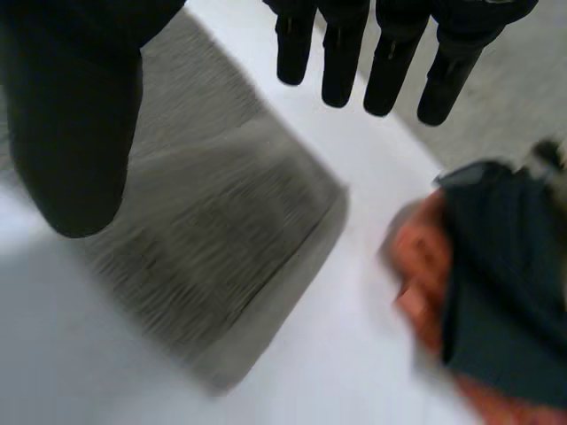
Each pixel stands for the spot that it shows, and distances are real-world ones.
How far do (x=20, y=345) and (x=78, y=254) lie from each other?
0.037m

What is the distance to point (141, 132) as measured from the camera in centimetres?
19.6

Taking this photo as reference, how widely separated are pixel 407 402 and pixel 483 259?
0.096 metres

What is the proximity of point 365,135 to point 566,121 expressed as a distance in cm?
30.7

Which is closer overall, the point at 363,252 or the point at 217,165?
the point at 217,165

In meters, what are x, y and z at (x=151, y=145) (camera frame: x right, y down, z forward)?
(-0.072, -0.036, 0.196)

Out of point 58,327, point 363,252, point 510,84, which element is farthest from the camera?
point 510,84

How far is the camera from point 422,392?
22.0 centimetres

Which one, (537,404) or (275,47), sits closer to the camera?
(537,404)

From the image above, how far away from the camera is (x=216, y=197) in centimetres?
20.5

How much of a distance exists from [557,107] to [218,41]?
0.479 m

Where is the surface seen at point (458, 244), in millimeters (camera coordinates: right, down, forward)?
(119, 24, 232)

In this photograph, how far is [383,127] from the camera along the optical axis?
51.0 centimetres

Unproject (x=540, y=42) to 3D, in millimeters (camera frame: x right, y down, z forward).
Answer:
(355, -229, 472)

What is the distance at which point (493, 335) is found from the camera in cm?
19.6

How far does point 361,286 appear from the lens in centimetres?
24.3

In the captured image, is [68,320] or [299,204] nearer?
[68,320]

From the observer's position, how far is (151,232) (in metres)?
0.163

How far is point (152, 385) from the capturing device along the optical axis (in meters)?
0.127

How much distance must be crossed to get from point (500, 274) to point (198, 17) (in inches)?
12.59

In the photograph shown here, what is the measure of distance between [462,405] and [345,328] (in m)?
0.112

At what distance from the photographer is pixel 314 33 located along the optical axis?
56.8cm

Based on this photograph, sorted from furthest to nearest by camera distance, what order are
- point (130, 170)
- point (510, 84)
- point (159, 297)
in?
point (510, 84), point (130, 170), point (159, 297)
